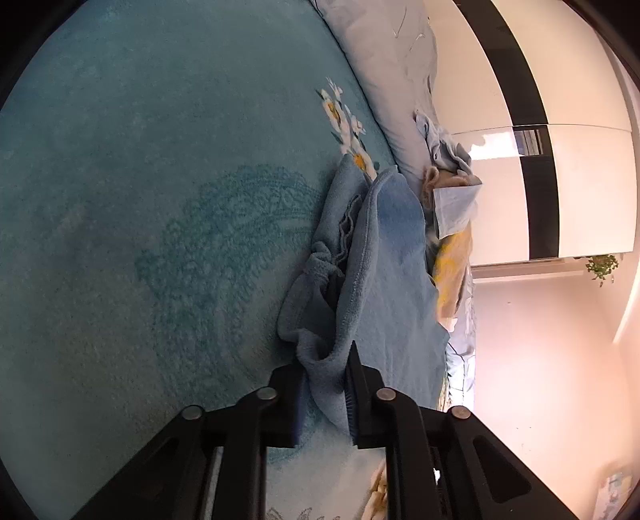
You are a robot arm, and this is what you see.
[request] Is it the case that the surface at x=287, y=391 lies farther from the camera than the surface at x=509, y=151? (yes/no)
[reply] No
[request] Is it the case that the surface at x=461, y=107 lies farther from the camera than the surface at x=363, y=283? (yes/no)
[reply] Yes
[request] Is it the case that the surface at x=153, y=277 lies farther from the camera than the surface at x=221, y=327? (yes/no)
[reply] No
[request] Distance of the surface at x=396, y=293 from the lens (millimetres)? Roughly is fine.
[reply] 240 millimetres
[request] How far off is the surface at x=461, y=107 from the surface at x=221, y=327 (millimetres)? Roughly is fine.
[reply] 1759 millimetres
